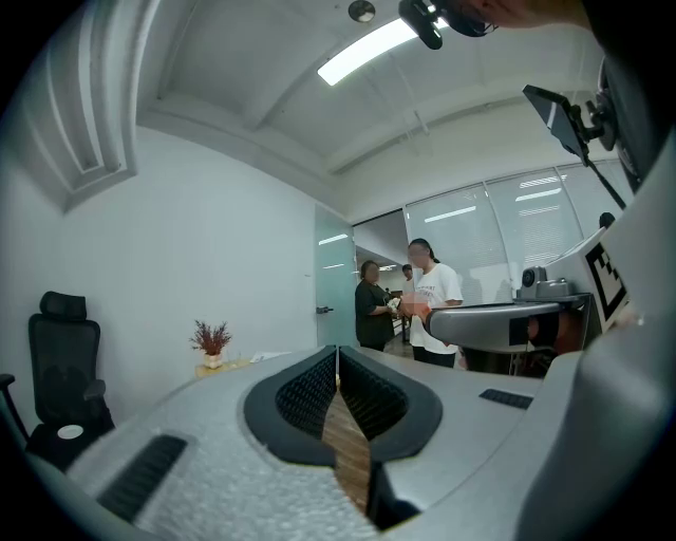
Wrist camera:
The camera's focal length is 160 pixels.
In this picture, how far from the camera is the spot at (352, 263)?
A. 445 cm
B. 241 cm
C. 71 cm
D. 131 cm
B.
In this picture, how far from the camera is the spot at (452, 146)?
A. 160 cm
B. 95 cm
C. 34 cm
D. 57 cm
A.
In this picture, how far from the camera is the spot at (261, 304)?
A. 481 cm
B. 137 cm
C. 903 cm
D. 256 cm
B.
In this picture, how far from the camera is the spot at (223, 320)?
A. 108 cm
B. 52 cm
A.
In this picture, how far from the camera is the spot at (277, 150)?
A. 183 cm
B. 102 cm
A.
